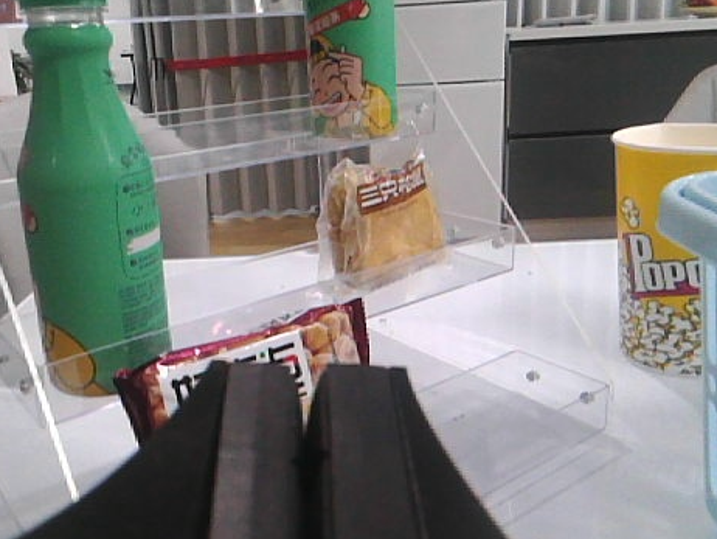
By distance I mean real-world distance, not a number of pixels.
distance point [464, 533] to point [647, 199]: 54 cm
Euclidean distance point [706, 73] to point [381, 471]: 178 cm
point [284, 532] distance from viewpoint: 8 cm
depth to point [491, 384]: 61 cm
